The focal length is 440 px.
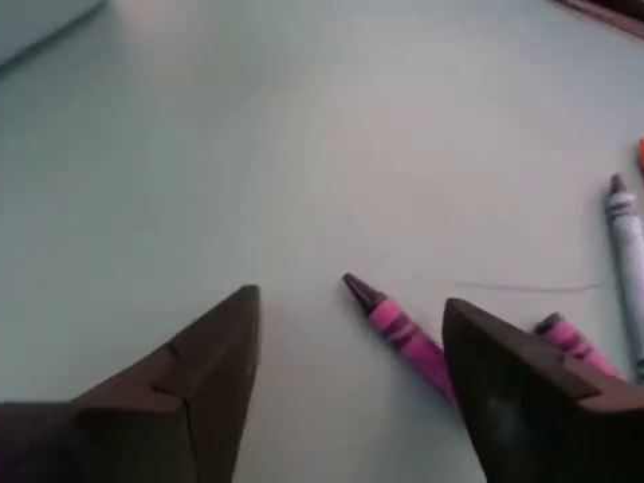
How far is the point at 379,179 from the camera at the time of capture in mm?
135

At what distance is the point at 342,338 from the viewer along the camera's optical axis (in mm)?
105

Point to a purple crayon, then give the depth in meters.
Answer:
(396, 333), 0.107 meters

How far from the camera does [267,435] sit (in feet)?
0.294

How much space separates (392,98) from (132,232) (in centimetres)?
10.0

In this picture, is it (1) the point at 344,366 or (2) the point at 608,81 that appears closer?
(1) the point at 344,366

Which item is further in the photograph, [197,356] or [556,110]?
[556,110]

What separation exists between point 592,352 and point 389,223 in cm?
6.2

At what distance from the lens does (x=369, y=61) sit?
0.167 m

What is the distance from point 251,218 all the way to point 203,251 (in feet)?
0.053

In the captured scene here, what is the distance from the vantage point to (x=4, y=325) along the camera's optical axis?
9.0cm

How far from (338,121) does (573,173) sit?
85 millimetres

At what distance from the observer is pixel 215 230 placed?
0.371 ft

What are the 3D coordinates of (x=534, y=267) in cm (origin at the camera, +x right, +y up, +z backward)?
(6.2, -0.8, -12.9)

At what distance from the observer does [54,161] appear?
114mm

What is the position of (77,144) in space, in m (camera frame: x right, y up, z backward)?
(-0.067, 0.027, -0.118)

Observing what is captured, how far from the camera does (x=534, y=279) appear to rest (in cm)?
12.7

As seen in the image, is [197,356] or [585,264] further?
[585,264]
